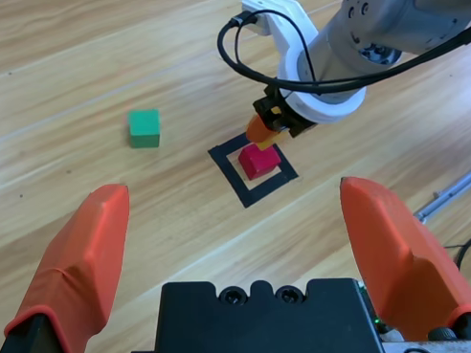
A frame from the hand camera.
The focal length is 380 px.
Query: If columns are counted from the image's right edge, is the teal-green cube seen at x=144, y=121's column number minus the red cube seen at x=257, y=161's positive or negative?
Result: Positive.
Query: If you cut the photo vertically between the red cube seen at x=257, y=161 and the teal-green cube seen at x=144, y=121, would the teal-green cube seen at x=144, y=121 be on the left-hand piece?
Result: Yes.
